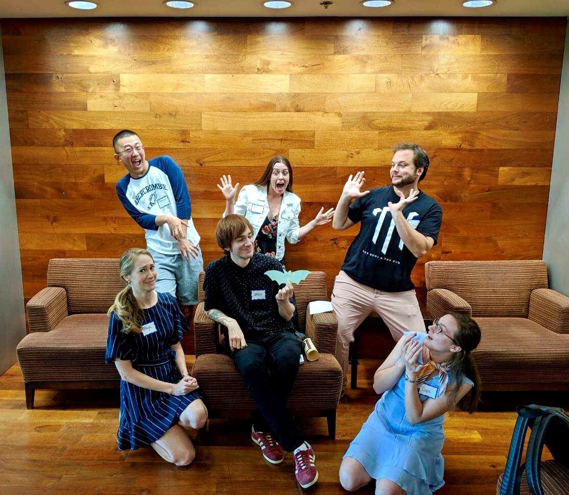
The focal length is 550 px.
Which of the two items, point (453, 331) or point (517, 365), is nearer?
point (453, 331)

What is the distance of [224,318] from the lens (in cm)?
309

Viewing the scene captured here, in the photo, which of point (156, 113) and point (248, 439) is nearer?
point (248, 439)

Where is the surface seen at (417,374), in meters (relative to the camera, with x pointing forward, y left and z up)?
(2.47, -0.60, -0.58)

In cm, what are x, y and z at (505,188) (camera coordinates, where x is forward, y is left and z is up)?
(412, -167, 44)

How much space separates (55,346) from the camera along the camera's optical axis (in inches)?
133

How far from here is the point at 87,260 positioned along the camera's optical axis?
3975mm

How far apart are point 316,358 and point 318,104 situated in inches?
74.4

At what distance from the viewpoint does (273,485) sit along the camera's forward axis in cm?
280

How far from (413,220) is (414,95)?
1099mm

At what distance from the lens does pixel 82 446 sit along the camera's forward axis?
309cm

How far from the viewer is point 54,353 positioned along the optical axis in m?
3.37

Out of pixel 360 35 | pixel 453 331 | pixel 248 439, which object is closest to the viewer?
pixel 453 331

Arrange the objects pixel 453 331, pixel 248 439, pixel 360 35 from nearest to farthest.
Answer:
pixel 453 331
pixel 248 439
pixel 360 35

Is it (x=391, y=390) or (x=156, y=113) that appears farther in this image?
(x=156, y=113)

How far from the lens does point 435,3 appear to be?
3545 millimetres

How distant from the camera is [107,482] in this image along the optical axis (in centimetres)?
279

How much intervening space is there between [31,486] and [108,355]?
2.42ft

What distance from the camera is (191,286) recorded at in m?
3.84

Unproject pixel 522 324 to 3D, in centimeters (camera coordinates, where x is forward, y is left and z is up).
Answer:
(384, -168, -54)

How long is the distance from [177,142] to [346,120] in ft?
4.13

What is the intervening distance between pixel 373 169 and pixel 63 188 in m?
2.35

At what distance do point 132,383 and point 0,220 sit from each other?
1.89m
